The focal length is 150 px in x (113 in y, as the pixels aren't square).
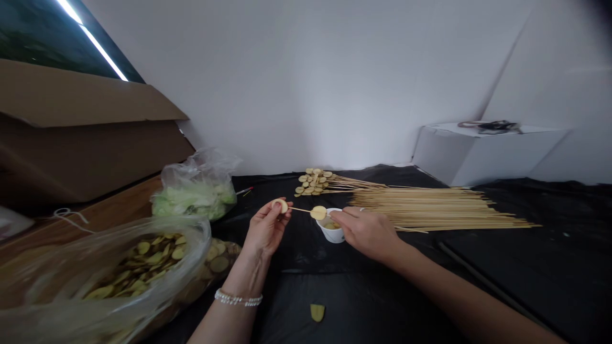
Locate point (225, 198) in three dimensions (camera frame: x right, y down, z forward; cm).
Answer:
(-28.1, 10.6, 49.1)

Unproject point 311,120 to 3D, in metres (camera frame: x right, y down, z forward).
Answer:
(0.001, -0.302, 0.637)

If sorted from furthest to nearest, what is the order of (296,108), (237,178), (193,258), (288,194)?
(237,178) > (296,108) > (288,194) > (193,258)

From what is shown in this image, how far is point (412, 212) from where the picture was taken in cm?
39.4

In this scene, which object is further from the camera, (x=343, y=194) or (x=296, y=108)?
(x=296, y=108)

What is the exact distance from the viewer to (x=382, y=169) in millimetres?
654

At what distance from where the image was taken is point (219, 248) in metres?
0.317

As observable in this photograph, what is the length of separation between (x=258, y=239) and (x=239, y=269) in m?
0.056

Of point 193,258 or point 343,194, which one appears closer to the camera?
point 193,258

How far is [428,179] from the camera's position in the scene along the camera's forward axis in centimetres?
56.0

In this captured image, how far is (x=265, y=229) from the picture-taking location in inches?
10.33

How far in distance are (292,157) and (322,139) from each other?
17.3cm

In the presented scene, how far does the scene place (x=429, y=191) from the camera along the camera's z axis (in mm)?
467

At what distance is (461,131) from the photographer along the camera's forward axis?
0.439m

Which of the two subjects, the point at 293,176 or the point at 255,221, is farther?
the point at 293,176

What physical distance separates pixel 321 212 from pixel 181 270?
0.238 metres

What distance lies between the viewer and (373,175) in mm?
613

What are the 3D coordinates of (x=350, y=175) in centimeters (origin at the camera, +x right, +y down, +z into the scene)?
(17.2, 0.9, 64.8)

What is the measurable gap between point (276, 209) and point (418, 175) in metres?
0.581

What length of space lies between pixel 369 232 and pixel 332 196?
0.311 m

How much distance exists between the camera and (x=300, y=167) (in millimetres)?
706

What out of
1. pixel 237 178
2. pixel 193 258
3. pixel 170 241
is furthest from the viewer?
pixel 237 178

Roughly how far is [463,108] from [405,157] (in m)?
0.293
